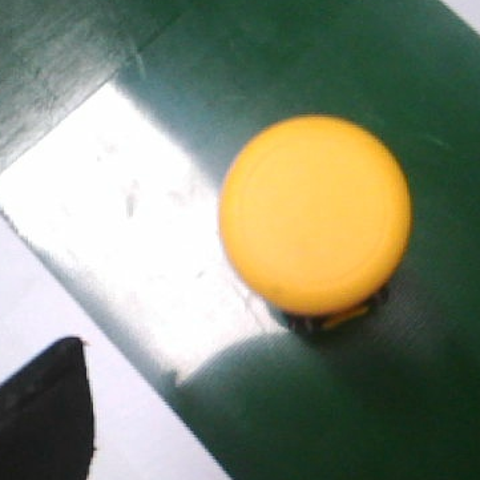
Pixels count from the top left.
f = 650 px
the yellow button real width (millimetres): 37
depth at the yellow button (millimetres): 121
